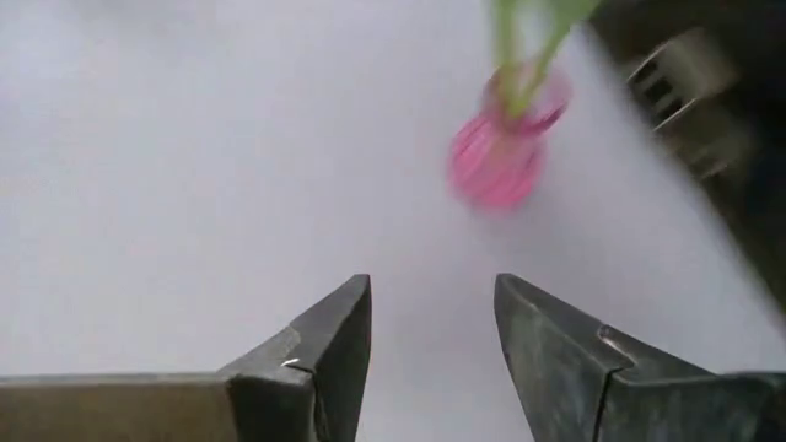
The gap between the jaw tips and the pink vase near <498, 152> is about 11.8 centimeters.
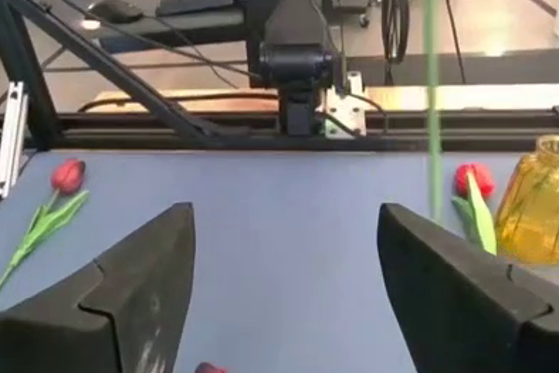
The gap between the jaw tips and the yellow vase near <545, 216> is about 37.9 centimeters.
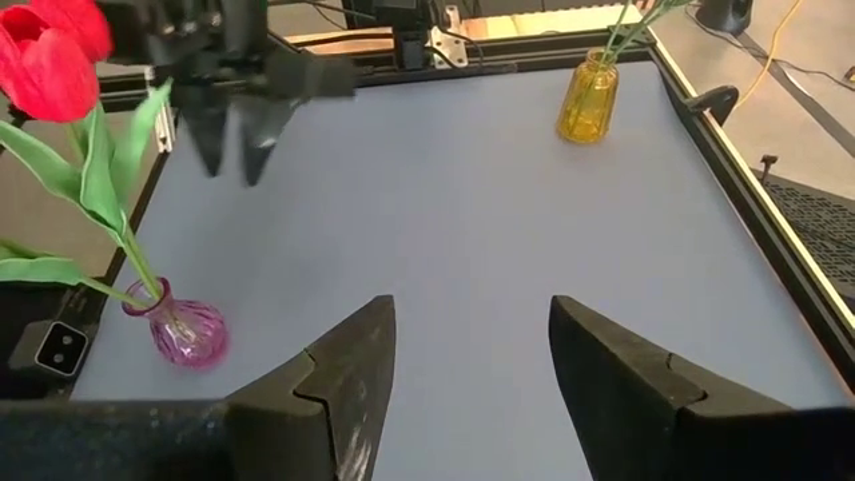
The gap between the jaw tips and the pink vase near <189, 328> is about 36.0 centimeters.
